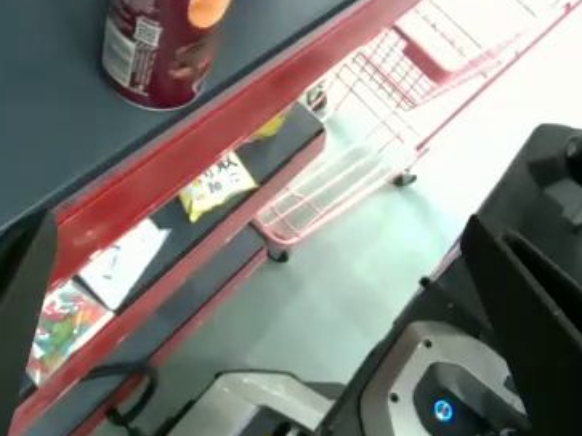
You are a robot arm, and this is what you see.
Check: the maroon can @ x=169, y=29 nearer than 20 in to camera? yes
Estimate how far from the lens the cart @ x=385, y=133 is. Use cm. 164.8
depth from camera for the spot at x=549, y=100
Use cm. 210.7
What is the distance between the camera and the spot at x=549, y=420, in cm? 9.6
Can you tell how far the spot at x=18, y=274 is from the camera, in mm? 96
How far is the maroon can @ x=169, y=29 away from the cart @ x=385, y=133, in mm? 1431
